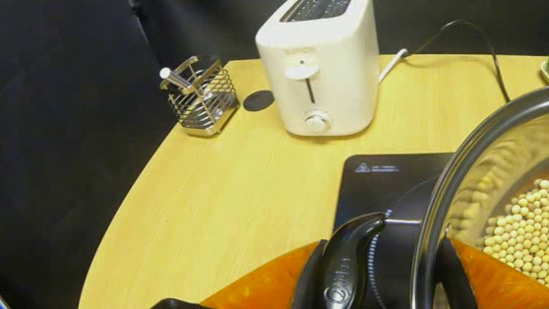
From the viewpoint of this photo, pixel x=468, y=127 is 33.7cm away.
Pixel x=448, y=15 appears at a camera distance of 45.7cm.
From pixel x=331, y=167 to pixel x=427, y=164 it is 11.9cm.
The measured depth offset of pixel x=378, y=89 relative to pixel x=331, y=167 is 8.9cm.
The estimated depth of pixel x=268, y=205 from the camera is 34.5cm.
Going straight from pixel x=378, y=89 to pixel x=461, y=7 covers 25.6cm.
